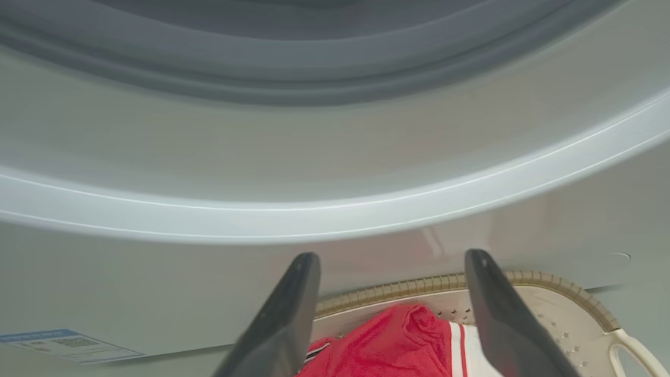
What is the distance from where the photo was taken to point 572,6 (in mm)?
116

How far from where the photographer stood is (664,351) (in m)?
0.338

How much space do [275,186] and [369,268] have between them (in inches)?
3.15

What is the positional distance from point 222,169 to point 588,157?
170 millimetres

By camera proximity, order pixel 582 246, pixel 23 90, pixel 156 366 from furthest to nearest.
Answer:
pixel 156 366 → pixel 582 246 → pixel 23 90

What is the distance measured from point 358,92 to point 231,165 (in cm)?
6.9

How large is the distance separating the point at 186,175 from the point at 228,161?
0.85 inches

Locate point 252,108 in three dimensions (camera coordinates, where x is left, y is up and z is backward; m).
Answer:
(0.031, 0.031, -0.154)

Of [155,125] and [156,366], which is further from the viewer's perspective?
[156,366]

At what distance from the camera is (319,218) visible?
187 millimetres

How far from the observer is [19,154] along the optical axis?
0.557 feet

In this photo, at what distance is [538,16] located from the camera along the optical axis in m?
0.122

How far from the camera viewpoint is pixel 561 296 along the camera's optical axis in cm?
21.4

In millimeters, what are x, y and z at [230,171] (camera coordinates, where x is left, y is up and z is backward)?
(47, 7, -180)

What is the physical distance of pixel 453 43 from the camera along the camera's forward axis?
0.133 metres

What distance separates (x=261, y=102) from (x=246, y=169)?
0.038 metres

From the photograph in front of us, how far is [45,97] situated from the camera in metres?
0.149

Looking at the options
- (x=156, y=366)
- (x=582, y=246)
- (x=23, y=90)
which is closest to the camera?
(x=23, y=90)

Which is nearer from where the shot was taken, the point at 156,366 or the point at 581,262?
the point at 581,262

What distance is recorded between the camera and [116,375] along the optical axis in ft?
1.107

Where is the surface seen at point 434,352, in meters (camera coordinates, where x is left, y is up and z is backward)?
(-0.066, -0.110, -0.234)

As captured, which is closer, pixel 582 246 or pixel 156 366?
pixel 582 246
